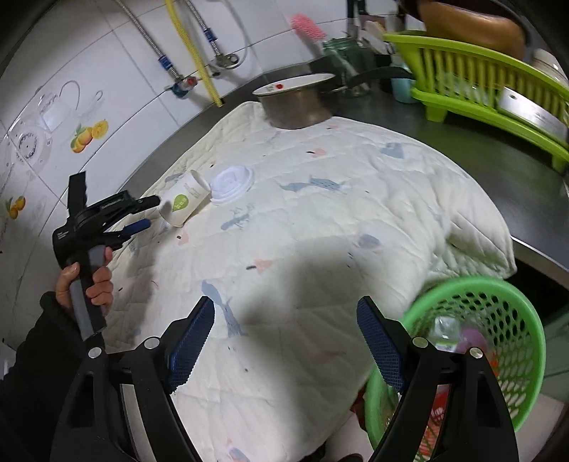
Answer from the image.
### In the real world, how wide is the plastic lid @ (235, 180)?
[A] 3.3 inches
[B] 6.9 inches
A

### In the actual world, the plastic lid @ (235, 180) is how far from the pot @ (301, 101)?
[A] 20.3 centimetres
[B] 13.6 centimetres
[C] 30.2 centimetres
A

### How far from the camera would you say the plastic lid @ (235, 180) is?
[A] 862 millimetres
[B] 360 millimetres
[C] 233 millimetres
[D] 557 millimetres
B

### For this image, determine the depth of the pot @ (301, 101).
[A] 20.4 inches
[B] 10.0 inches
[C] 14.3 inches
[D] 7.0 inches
C

